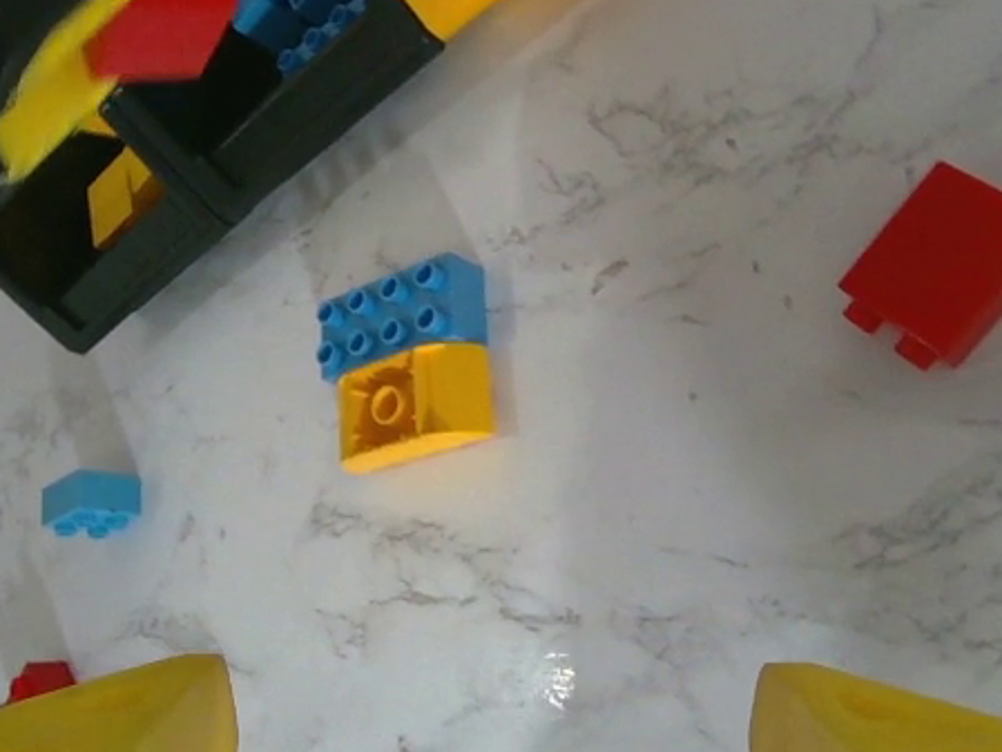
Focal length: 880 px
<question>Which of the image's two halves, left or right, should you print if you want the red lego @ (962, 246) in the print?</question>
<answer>right</answer>
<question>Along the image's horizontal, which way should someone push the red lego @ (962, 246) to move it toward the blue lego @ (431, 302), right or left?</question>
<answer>left</answer>
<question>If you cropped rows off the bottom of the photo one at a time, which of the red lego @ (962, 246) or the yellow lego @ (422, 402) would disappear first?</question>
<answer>the yellow lego</answer>
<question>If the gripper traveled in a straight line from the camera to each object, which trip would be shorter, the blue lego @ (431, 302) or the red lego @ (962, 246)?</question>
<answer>the red lego</answer>
